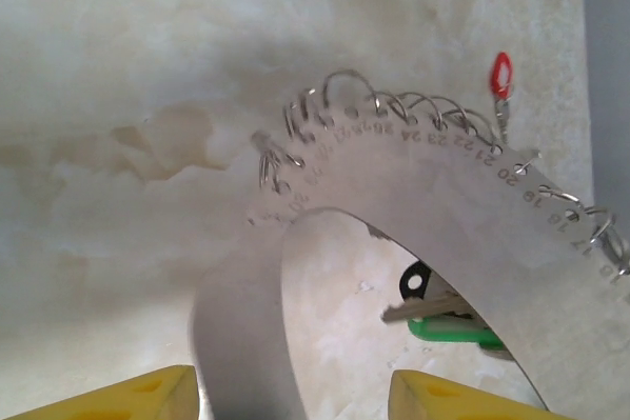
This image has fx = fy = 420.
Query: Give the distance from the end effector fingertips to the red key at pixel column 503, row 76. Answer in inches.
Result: Approximately 14.0 in.
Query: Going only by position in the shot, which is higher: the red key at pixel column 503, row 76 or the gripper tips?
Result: The red key at pixel column 503, row 76.
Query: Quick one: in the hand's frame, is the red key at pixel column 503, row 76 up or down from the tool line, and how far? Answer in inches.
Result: 1.6 in up.
